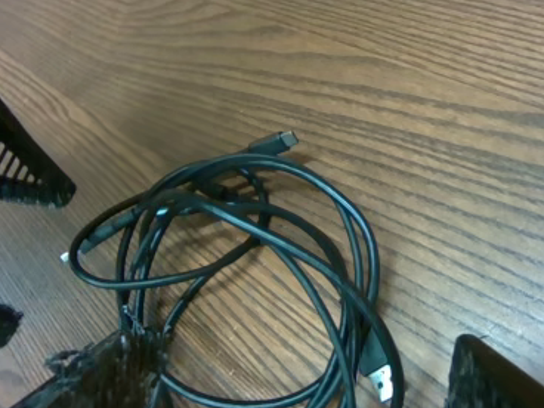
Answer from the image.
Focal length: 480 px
The estimated distance from the light-tipped plug at (379,380) to pixel (348,95) is 15.4cm.
Given the light-tipped plug at (379,380) and pixel (277,213), the farther one from the lens is pixel (277,213).
From pixel (130,161) to pixel (215,260) it is 11.2cm.
Looking at pixel (368,386) and pixel (56,82), the camera sits closer to pixel (368,386).
Weighing pixel (215,260) against pixel (130,161) for camera distance, the nearer is pixel (215,260).
